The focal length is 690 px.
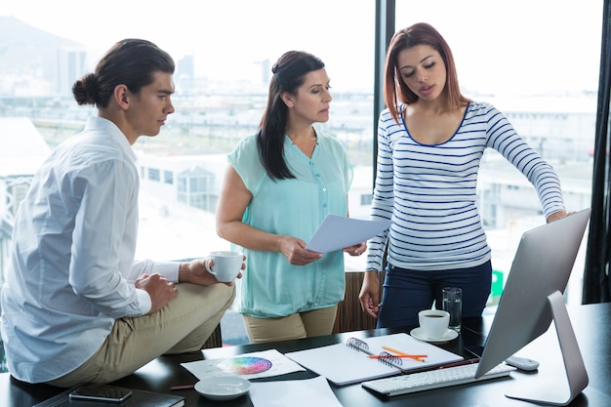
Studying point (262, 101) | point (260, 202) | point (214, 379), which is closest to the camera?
point (214, 379)

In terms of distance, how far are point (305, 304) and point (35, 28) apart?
1.42 metres

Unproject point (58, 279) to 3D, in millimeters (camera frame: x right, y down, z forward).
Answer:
(-549, 169, 1537)

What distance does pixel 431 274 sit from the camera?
7.13 feet

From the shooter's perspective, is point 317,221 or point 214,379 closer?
point 214,379

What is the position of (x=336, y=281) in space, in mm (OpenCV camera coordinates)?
(105, 267, 2369)

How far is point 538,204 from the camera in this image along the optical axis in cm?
376

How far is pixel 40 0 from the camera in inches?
101

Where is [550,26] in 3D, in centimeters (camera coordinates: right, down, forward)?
(130, -94, 368)

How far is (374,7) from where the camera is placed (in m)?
3.15

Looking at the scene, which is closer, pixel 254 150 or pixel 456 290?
pixel 456 290

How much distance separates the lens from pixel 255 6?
292 cm

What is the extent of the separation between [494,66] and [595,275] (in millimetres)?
1250

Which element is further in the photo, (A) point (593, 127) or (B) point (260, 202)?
(A) point (593, 127)

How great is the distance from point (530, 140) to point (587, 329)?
198cm

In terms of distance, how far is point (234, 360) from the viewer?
163cm

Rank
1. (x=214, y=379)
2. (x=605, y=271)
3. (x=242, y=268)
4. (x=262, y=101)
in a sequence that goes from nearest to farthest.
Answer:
(x=214, y=379)
(x=242, y=268)
(x=262, y=101)
(x=605, y=271)

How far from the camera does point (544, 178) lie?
6.70 feet

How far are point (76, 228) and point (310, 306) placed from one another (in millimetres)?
1053

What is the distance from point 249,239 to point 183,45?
38.5 inches

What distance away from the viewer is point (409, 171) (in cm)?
218

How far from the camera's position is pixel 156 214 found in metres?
2.86

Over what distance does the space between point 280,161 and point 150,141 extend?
2.44ft
